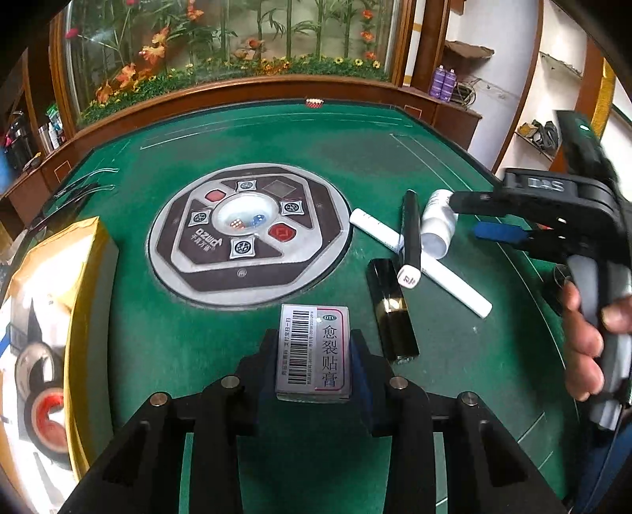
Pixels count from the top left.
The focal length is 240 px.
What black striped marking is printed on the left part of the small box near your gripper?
It has a black barcode printed on it.
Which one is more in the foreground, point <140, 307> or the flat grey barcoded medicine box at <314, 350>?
The flat grey barcoded medicine box at <314, 350>.
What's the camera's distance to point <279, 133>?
About 338 mm.
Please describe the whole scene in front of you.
I see a green-topped table with a round grey and white panel in the middle that has dice under a clear dome. A small printed box is at my gripper, with dark and white cylindrical items nearby and a yellow-edged container holding rolls of tape on the left. A hand holds a black and grey device on the right, and a planter with green plants and orange flowers is behind the table.
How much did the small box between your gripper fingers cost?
I can't tell what it cost from the photo.
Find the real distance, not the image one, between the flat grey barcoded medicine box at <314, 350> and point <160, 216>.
About 214 mm.
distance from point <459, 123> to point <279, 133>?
About 1364 mm.
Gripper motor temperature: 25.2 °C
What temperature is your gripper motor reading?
My gripper motor is reading 25.2 °C.
